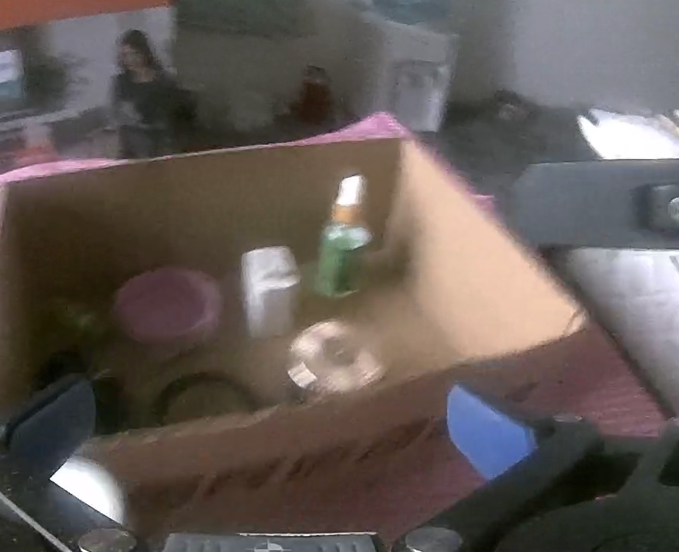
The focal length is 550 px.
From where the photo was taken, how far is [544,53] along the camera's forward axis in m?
1.942

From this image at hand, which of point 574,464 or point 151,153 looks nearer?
point 574,464

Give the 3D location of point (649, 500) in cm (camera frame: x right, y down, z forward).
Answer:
(4.7, 3.3, 6.8)

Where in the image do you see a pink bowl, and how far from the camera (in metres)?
(166, 302), 0.368 metres

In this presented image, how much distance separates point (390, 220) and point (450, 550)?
398 millimetres

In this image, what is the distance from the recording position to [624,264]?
2.260 feet

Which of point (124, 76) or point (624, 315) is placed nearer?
point (624, 315)

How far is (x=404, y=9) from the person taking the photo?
1487mm

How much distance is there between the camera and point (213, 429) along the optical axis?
0.202 metres

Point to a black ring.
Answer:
(202, 393)

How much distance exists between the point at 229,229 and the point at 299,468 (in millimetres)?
203

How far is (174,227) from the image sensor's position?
37.9 centimetres

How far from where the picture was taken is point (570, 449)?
0.293 feet

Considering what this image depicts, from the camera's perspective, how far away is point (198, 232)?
1.277ft

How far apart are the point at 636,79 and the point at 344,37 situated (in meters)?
1.473

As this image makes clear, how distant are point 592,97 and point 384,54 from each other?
1.175 meters

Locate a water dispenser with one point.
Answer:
(416,11)

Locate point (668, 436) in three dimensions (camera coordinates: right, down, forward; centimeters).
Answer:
(6.2, 3.0, 8.7)

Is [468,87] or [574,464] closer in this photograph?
[574,464]

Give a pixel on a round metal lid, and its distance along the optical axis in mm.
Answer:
(335, 353), 322 mm

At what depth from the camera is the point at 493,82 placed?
1.953 m

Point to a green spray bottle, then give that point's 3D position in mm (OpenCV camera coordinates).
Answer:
(344, 239), at (4, -26, 393)

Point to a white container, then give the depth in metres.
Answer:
(268, 288), 0.354 metres
